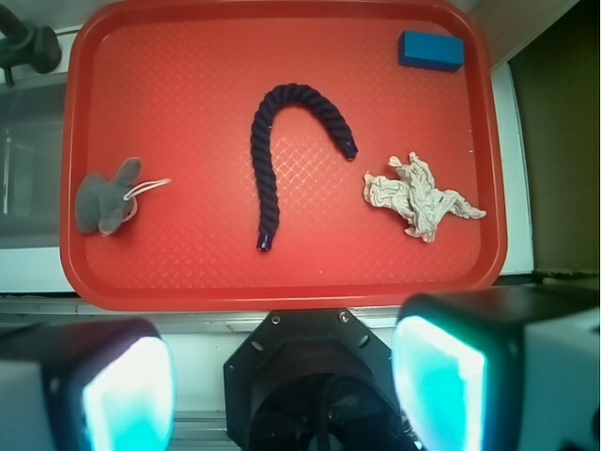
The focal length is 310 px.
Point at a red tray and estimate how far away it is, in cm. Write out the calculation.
Location: (282, 281)
Edges: (64, 155), (499, 155)
Apparent size = 499 - 64 = 435 px
Actual size: about 41.2 cm
Depth = focal length * actual size / apparent size = 310 * 41.2 / 435 = 29.4 cm
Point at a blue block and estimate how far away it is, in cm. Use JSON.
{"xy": [432, 50], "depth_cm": 29.6}
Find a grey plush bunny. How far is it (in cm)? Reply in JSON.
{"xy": [108, 197], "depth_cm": 25.6}
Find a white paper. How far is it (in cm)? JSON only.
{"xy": [421, 195], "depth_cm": 27.7}
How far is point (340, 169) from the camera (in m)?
0.294
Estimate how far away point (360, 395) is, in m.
0.192
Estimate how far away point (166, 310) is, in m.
0.271
